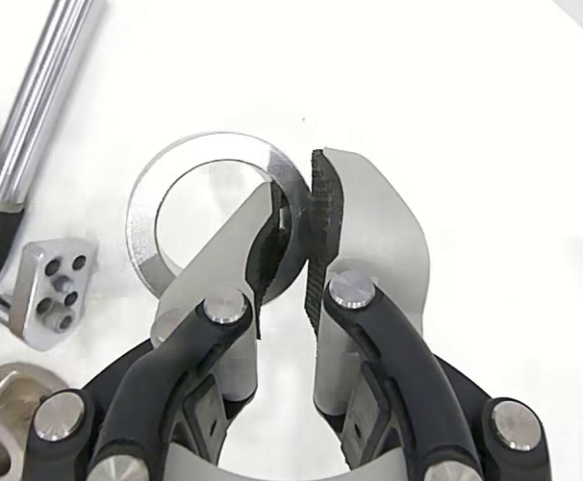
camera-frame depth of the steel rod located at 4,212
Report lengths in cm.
17.4
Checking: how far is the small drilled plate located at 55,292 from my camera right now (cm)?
17.5
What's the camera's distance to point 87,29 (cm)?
15.7
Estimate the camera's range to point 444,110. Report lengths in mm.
154
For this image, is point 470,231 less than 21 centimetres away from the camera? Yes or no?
Yes.
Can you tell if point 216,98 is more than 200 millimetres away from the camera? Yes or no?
No.
